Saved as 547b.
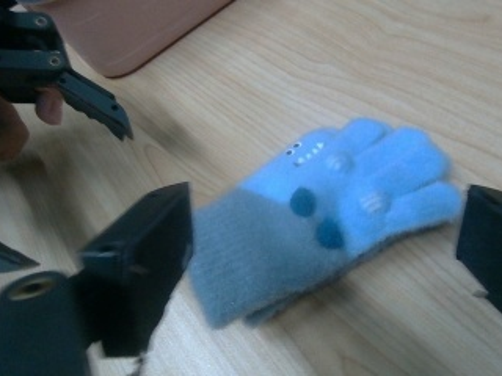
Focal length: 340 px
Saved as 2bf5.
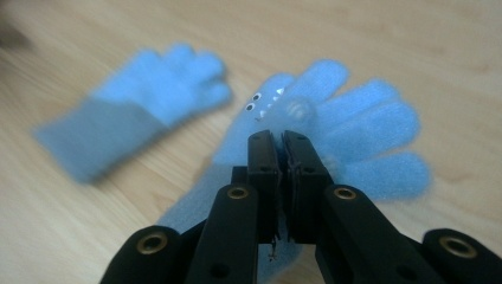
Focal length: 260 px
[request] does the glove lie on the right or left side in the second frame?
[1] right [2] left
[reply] 2
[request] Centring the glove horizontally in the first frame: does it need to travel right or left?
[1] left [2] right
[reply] 1
